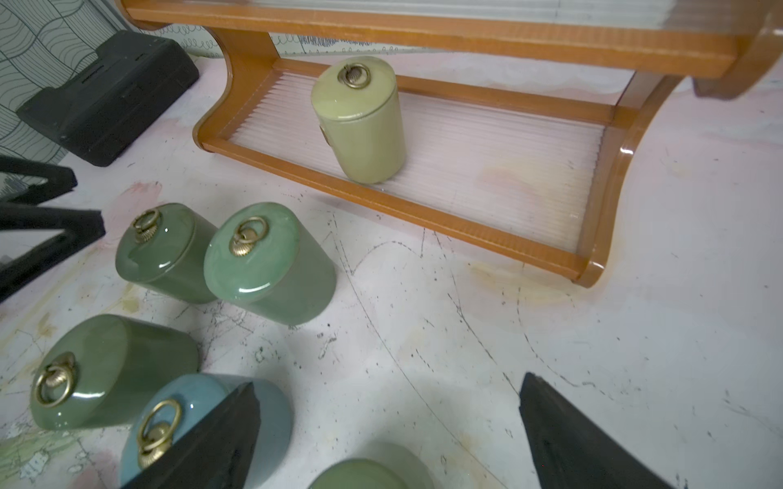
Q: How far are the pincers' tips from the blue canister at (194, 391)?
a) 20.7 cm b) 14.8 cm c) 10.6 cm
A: b
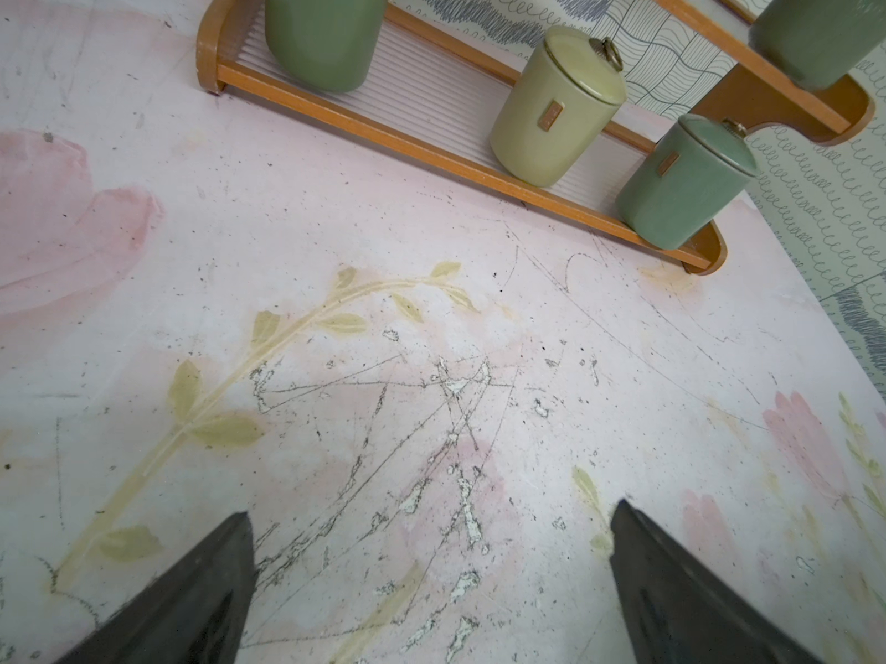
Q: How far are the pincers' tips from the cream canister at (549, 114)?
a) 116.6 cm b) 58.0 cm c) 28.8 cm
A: c
